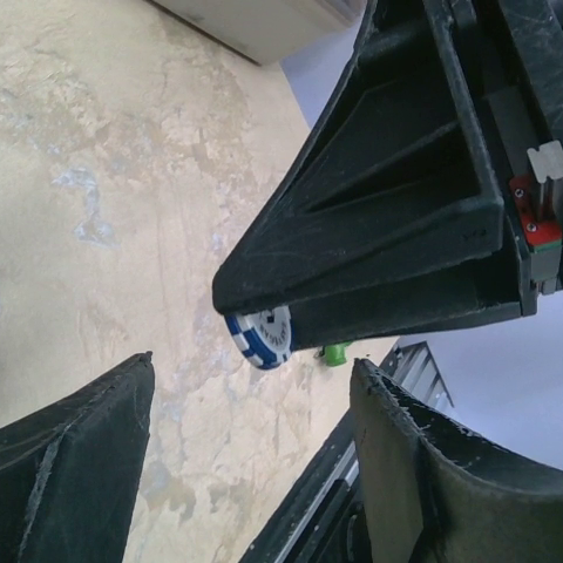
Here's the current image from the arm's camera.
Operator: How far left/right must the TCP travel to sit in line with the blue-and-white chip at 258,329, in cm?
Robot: 0.2 right
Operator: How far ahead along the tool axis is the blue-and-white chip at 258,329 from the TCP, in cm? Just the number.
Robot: 1.0
